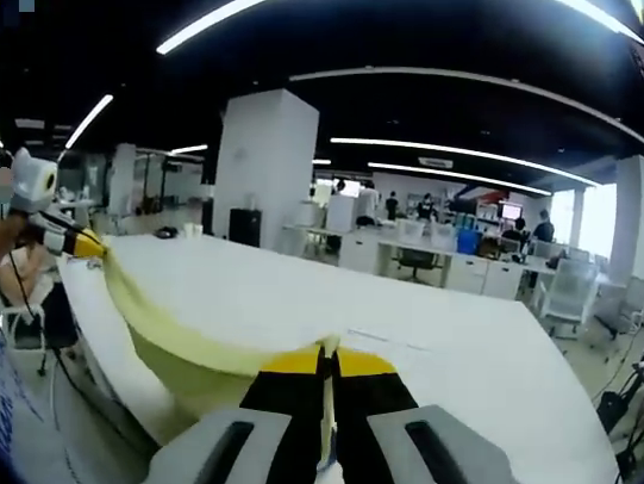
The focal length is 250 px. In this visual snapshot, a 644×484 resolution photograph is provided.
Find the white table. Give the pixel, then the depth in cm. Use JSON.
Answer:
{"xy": [430, 332], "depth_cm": 70.8}

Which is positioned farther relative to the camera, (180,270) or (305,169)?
(305,169)

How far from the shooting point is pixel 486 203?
4674mm

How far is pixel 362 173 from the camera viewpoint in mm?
5515

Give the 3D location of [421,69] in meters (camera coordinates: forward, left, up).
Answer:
(2.091, -1.062, 1.849)

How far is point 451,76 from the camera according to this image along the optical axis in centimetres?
214.7

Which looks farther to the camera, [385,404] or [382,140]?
[382,140]

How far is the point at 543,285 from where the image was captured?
5.240 feet

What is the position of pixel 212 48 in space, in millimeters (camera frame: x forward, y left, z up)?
(2029, 1266, 2178)

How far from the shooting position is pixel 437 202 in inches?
200.72

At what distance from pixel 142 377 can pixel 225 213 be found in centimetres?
322.6

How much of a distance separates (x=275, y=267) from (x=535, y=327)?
3.990 ft

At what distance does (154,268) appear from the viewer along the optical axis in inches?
37.25

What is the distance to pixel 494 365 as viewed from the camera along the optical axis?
499mm

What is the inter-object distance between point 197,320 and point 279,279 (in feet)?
1.56

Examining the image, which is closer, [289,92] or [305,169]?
[289,92]

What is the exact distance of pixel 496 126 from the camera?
295.9cm

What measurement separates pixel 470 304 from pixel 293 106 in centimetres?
318.8

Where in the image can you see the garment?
(183, 346)
